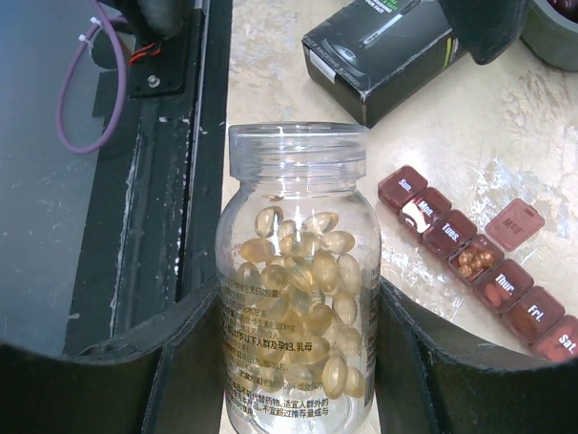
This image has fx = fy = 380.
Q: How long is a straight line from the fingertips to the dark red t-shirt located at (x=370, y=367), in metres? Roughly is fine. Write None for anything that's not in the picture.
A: None
